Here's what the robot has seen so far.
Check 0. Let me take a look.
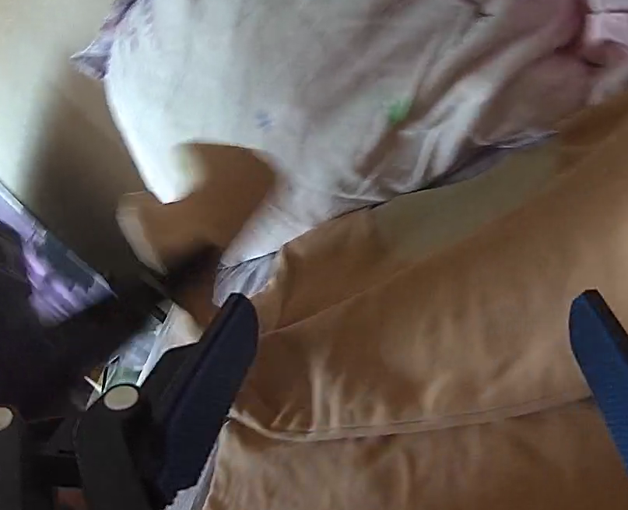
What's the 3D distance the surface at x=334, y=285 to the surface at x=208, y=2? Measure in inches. 10.1 inches
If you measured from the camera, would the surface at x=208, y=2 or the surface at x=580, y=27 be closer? the surface at x=580, y=27
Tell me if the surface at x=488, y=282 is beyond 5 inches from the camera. yep
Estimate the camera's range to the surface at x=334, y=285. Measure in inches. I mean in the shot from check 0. 15.8 inches
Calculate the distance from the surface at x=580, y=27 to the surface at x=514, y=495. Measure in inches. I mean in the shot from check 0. 11.8 inches
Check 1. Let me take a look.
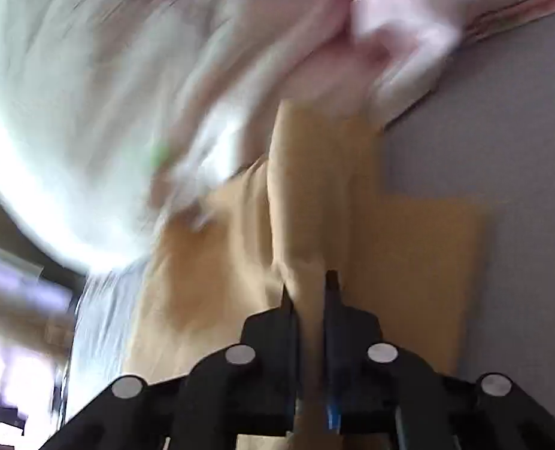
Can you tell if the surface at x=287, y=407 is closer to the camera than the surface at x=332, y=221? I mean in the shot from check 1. yep
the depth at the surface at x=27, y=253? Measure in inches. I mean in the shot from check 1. 32.6 inches
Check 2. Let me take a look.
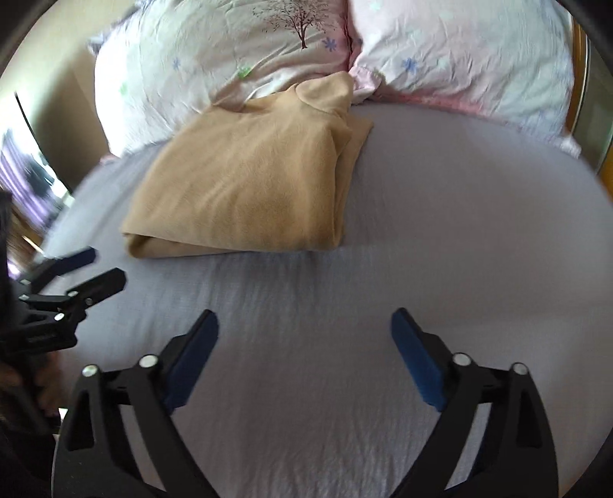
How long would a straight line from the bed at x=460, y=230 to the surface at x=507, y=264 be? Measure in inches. 1.9 inches
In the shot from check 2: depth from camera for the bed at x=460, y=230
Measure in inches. 5.8 inches
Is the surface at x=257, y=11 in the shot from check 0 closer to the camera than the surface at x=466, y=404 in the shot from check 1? nope
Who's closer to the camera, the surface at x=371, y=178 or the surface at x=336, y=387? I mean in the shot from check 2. the surface at x=336, y=387
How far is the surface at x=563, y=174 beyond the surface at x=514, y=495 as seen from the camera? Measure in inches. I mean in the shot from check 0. 3.3 inches
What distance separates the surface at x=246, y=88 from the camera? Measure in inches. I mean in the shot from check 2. 11.2 inches
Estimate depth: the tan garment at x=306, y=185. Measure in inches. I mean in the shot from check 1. 5.3 inches
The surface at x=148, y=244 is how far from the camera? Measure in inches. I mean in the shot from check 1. 14.1 inches
